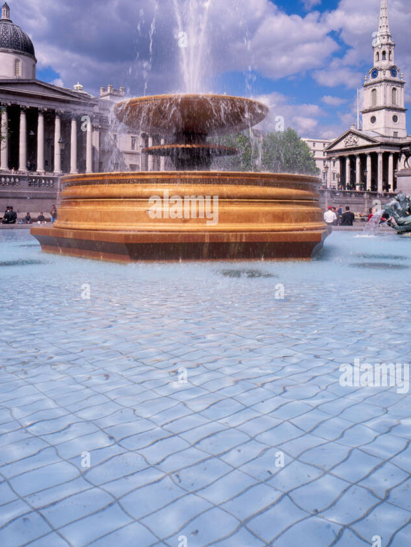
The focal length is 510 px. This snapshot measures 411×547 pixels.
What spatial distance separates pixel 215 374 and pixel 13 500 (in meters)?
1.72

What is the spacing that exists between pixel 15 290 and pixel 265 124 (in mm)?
11271

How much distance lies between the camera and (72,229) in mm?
10699

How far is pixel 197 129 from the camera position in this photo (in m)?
14.5

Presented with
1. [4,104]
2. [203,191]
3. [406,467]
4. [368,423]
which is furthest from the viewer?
[4,104]

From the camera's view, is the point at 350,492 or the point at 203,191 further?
the point at 203,191

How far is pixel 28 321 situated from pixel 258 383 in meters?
2.71

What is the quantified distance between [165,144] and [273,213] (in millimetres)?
5862

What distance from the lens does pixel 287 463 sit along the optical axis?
8.10ft

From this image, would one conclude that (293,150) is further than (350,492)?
Yes

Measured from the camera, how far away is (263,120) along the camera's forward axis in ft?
49.9

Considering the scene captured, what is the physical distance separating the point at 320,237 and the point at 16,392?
8.10 m

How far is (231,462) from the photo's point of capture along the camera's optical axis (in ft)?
8.04

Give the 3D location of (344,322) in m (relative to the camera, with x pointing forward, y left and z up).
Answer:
(5.17, -1.37, -0.47)

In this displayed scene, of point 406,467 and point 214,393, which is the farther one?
point 214,393

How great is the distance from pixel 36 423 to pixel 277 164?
213 ft

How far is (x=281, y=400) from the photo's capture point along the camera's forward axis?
10.4 ft

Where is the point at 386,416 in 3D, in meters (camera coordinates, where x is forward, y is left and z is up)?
(2.99, -1.02, -0.80)

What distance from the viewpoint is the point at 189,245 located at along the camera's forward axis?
9.57 meters

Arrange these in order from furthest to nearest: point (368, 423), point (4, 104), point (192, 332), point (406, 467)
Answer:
1. point (4, 104)
2. point (192, 332)
3. point (368, 423)
4. point (406, 467)

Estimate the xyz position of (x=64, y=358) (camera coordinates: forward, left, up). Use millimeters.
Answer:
(3912, 1075, -640)

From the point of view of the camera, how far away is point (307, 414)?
2991 millimetres

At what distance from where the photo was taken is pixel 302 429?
2811 millimetres
